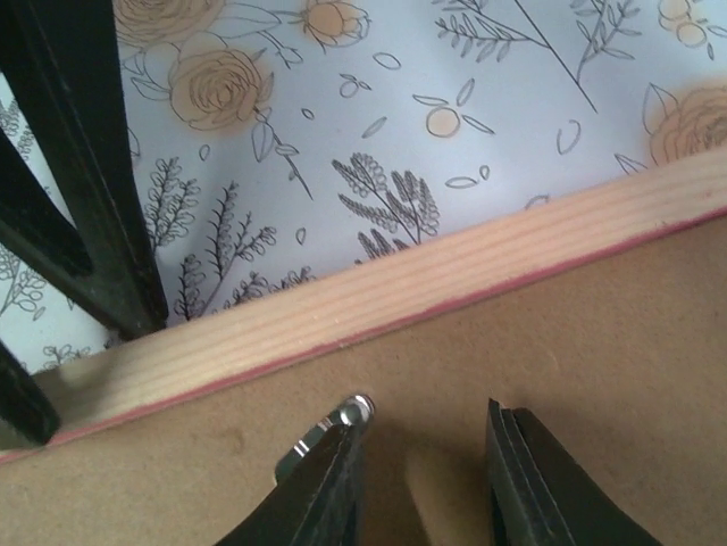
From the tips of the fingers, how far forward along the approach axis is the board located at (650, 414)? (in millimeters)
9 millimeters.

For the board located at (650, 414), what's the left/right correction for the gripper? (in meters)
Right by 0.047 meters.

